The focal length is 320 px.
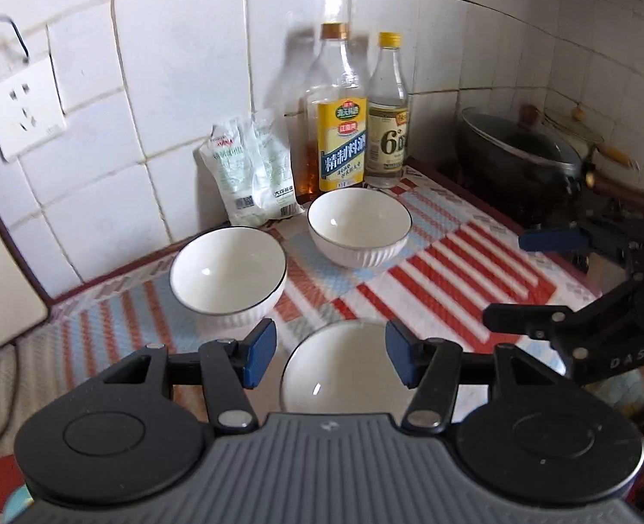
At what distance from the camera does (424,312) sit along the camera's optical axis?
34.0 centimetres

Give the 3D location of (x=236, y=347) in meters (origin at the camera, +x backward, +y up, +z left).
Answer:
(-0.106, -0.029, 0.030)

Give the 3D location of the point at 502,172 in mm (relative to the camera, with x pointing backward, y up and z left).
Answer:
(-461, 148, -301)

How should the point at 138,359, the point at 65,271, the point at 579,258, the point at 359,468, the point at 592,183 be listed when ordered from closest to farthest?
1. the point at 359,468
2. the point at 138,359
3. the point at 65,271
4. the point at 592,183
5. the point at 579,258

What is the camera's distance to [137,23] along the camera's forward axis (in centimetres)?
22.5

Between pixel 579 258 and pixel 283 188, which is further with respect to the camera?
pixel 579 258

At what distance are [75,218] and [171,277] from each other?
17.6cm

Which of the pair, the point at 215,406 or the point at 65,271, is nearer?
the point at 215,406

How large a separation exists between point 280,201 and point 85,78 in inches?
11.62

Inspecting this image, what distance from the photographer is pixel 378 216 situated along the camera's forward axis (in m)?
0.399

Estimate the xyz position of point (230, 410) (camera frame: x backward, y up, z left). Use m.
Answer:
(-0.064, -0.033, 0.020)

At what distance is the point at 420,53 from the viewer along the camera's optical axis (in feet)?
1.505

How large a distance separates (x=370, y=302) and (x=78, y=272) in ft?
1.292

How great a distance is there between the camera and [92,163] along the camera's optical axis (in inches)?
11.48

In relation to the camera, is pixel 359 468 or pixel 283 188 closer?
pixel 359 468

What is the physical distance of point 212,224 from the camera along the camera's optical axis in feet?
1.472

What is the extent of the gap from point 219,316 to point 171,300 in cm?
12.0

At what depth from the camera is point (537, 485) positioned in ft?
0.117

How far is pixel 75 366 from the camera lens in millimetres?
275

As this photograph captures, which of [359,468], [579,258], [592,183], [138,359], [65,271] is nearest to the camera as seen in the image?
[359,468]

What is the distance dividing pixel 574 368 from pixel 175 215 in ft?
1.469

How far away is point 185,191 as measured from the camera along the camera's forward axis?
15.47 inches

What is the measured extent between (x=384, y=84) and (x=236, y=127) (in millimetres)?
219
